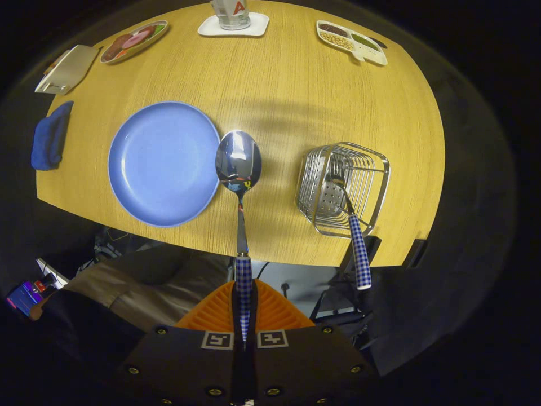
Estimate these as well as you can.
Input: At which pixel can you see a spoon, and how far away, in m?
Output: (238, 163), 0.153 meters
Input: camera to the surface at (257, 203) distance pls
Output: ~0.276 meters
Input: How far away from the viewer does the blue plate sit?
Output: ~0.247 meters
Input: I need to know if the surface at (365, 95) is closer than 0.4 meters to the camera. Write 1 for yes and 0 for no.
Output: 1
